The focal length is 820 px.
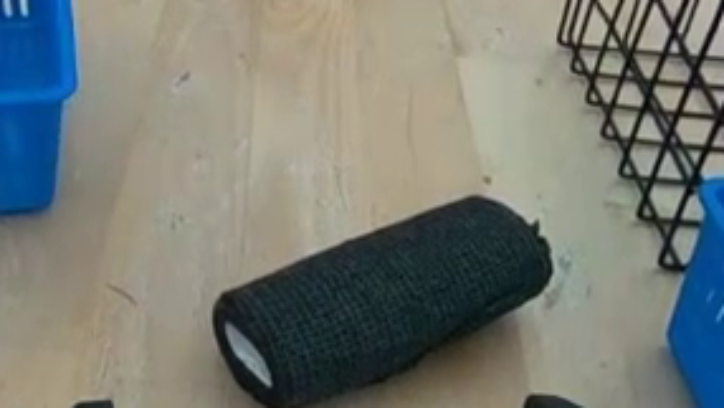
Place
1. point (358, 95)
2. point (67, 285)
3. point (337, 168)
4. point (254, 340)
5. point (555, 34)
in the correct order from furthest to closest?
point (555, 34) → point (358, 95) → point (337, 168) → point (67, 285) → point (254, 340)

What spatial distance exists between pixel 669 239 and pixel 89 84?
23.9cm

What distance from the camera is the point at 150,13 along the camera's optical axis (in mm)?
393

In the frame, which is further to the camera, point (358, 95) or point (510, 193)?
point (358, 95)

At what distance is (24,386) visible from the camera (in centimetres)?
22.5

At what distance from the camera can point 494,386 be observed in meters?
0.261

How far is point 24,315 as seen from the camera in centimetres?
24.4

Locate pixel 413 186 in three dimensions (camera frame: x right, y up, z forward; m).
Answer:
(0.019, 0.006, 0.329)

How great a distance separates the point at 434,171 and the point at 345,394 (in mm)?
120

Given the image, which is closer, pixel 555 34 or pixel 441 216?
pixel 441 216

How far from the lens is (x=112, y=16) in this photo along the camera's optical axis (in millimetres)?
385

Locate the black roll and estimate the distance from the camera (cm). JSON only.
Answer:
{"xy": [386, 300], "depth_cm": 23.8}

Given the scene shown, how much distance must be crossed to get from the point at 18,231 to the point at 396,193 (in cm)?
14.2

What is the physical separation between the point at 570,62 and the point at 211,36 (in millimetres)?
174

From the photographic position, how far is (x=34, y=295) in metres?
0.251

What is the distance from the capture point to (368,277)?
0.241 meters

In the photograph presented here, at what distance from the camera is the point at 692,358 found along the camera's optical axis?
0.886 feet

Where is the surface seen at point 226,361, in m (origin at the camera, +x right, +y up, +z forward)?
(-0.040, -0.046, 0.233)
